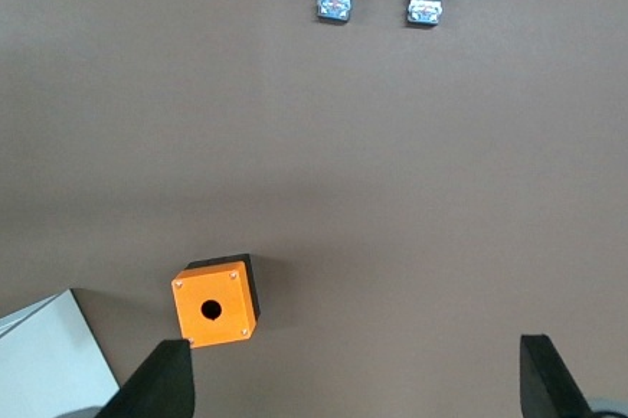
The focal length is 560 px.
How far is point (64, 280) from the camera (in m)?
0.646
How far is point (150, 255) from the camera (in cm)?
64.9
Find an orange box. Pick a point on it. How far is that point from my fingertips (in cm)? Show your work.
Where the fingertips would meet: pixel (357, 346), depth ≈ 16.4 cm
Orange box: pixel (215, 299), depth ≈ 59.4 cm
Ahead = object depth - fingertip depth = 59.4 - 16.4 = 43.0 cm
Right of the fingertips ≈ -18.0 cm
Down from the fingertips ≈ 10.6 cm
Total distance = sqrt(ahead^2 + right^2 + down^2) = sqrt(43.0^2 + (-18.0)^2 + 10.6^2) = 47.8 cm
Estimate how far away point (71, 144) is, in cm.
63.1
